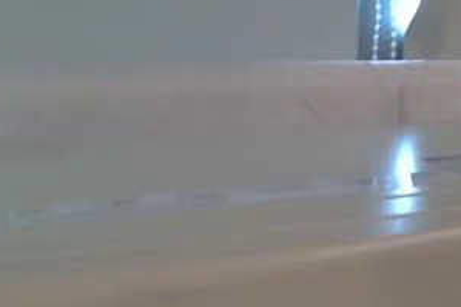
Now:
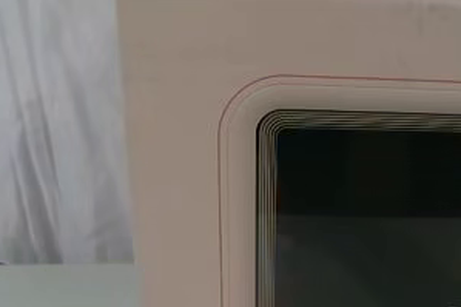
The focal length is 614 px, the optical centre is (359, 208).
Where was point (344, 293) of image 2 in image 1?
out of view
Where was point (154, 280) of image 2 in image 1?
out of view
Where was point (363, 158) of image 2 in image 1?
out of view
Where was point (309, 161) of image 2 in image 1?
out of view
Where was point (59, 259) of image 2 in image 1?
out of view
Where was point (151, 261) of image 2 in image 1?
out of view
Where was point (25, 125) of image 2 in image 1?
out of view
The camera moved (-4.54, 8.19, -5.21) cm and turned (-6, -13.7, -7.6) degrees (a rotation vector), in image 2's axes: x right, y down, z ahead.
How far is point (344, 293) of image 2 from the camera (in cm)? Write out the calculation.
Same point in image 1: out of view, so can't triangulate
Estimated depth ≈ 30.6 cm
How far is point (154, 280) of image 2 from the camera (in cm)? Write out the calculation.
Same point in image 1: out of view, so can't triangulate
Estimated depth ≈ 27.9 cm
